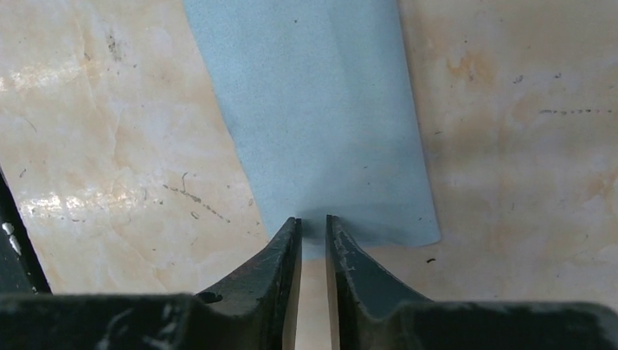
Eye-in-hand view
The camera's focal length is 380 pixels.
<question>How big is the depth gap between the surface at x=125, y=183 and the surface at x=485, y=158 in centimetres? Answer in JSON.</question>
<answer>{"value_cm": 3.5}</answer>
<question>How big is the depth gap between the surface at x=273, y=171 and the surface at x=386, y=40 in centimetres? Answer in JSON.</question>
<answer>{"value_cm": 2.5}</answer>
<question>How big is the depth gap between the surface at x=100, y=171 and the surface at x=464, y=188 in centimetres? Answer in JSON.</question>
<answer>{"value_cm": 3.1}</answer>
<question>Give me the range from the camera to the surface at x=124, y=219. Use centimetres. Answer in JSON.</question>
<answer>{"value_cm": 17.3}</answer>
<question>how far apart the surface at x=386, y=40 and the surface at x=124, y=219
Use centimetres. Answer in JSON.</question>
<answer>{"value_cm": 13.7}</answer>
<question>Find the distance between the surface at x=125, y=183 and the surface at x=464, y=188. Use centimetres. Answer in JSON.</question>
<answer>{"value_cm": 14.1}</answer>
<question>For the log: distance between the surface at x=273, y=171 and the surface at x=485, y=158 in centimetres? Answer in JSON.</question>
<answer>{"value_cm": 7.9}</answer>
